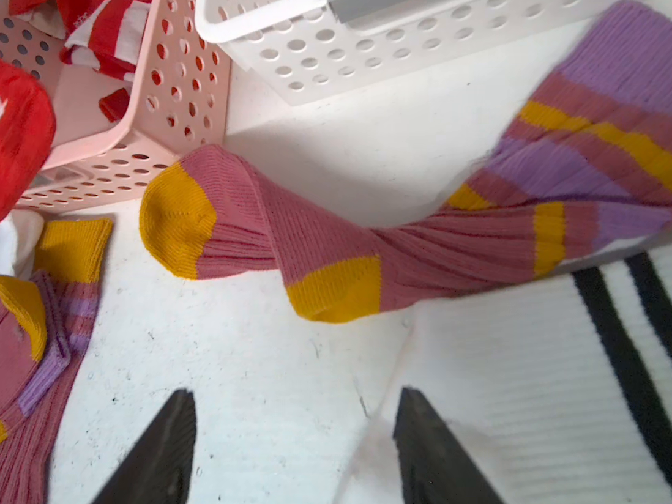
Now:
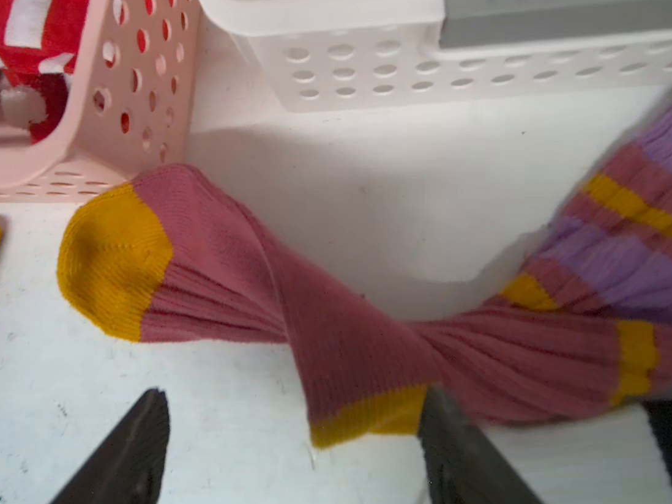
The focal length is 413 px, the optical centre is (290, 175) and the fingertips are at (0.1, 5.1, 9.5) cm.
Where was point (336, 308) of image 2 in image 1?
[308, 218]
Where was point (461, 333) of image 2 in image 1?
[408, 227]
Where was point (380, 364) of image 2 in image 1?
[335, 248]
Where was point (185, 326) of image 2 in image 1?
[224, 263]
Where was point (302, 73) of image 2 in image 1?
[281, 69]
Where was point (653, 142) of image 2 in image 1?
[569, 66]
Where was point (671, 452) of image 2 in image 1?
[596, 306]
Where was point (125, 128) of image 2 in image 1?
[172, 124]
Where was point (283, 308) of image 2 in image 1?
[268, 221]
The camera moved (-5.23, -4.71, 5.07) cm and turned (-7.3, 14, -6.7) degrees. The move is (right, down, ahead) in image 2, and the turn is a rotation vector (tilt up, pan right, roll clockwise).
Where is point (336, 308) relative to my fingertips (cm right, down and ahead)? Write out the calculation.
Match in image 1: (308, 218)
Lens distortion: small
Corrected for the turn = (308, 218) rotated by (7.3, -14, 6.7) degrees = (204, 161)
Parallax in y = 161 - 308 = -147 px
Pixels from centre = 161 - 175 = -14 px
Depth = (focal length * move down - pixels from centre * move ahead) / parallax = (413 * (-4.71) - (-14) * 5.07) / (-147) = (-1945.23 - (-70.98)) / (-147) = -1874.25 / (-147) = 12.8 cm
Right of the camera ~ 1.4 cm
Down from the camera ~ 3.9 cm
From the fingertips = (right, down, depth) - fingertips = (1.4, 3.9, 12.8) - (0.1, 5.1, 9.5) = (1.3, -1.2, 3.3) cm
Would the fingertips close on that exact spot? no
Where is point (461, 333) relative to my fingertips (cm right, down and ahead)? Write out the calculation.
Match in image 1: (408, 227)
Lens distortion: small
Corrected for the turn = (408, 227) rotated by (7.3, -14, 6.7) degrees = (300, 180)
Parallax in x = 300 - 461 = -161 px
Pixels from centre = 300 - 290 = 10 px
Depth = (focal length * move right - pixels from centre * move ahead) / parallax = (413 * (-5.23) - 10 * 5.07) / (-161) = (-2159.99 - 50.7) / (-161) = -2210.69 / (-161) = 13.7 cm
Right of the camera ~ 5.7 cm
Down from the camera ~ 4.9 cm
From the fingertips = (right, down, depth) - fingertips = (5.7, 4.9, 13.7) - (0.1, 5.1, 9.5) = (5.6, -0.2, 4.2) cm
Would the fingertips close on that exact spot? no
